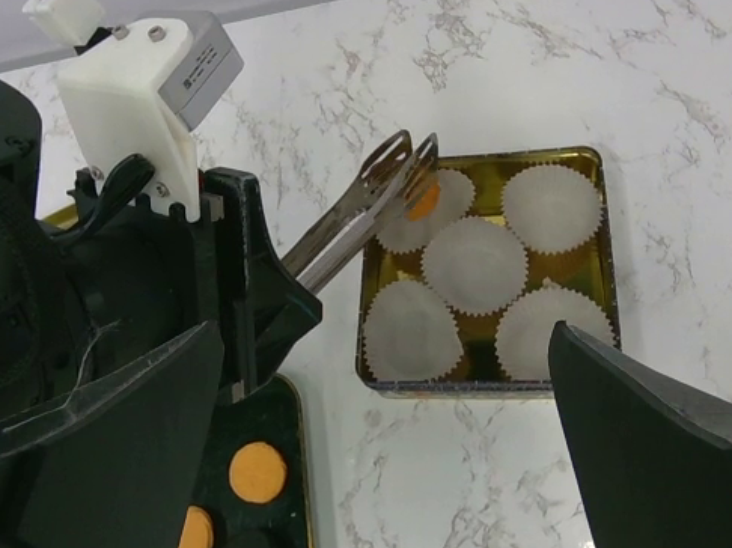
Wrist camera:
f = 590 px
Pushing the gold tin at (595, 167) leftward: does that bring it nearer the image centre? Yes
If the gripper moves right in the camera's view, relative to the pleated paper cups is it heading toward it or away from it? Toward it
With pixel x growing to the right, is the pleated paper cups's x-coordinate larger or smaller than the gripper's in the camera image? Larger
